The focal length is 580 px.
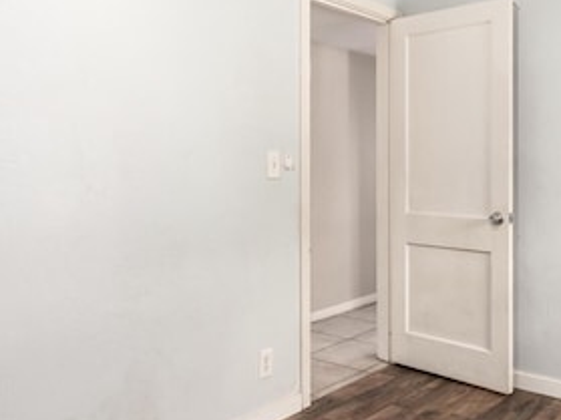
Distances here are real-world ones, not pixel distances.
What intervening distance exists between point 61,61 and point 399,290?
220 centimetres

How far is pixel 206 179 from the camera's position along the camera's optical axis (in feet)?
7.93

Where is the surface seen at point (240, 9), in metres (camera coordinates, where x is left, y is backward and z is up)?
(0.17, -2.48, 0.88)

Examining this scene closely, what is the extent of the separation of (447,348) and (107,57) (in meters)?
2.27

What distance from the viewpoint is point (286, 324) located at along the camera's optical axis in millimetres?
2809

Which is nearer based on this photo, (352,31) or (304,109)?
(304,109)

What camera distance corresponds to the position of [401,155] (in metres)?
3.26

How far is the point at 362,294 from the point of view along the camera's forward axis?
5.15m

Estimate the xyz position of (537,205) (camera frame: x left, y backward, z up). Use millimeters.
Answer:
(-1352, -2882, 21)

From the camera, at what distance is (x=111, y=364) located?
85.8 inches

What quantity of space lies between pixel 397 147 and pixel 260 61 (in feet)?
3.59

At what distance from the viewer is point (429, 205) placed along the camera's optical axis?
10.4 ft

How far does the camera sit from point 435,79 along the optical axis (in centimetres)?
307

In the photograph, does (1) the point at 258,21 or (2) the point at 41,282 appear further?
(1) the point at 258,21

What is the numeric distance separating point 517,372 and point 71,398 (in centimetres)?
216

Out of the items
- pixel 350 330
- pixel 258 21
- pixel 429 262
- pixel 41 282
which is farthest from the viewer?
pixel 350 330

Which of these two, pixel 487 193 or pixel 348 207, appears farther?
pixel 348 207

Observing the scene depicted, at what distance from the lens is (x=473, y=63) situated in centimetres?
290

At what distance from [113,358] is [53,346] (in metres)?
0.23

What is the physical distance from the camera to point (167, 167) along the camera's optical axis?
7.49 feet

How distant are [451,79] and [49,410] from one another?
2338mm

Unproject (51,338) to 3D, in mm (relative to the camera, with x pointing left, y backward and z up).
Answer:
(721, -2028, -402)

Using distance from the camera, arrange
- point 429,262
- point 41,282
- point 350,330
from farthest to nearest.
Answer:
point 350,330
point 429,262
point 41,282
